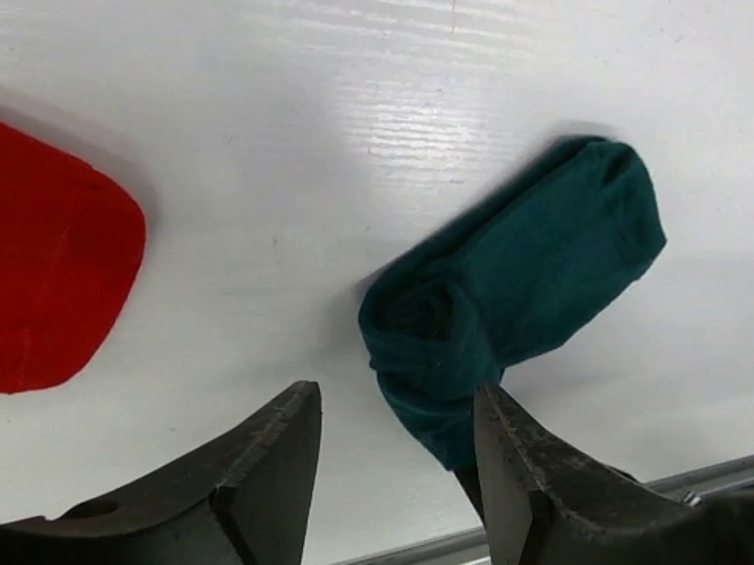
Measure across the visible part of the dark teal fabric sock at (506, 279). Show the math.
Physical span: about 13.0 cm
Opposite edges: (393, 408), (625, 145)
Apparent span = sqrt((625 - 393)^2 + (408 - 145)^2) = 351 px
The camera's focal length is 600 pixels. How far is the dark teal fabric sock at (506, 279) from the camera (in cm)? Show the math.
Depth = focal length * physical span / apparent span = 600 * 13.0 / 351 = 22.2 cm
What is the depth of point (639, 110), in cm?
22.3
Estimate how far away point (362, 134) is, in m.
0.183
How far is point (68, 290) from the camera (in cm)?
16.4
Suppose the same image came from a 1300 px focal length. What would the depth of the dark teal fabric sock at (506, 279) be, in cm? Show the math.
Depth = focal length * physical span / apparent span = 1300 * 13.0 / 351 = 48.1 cm
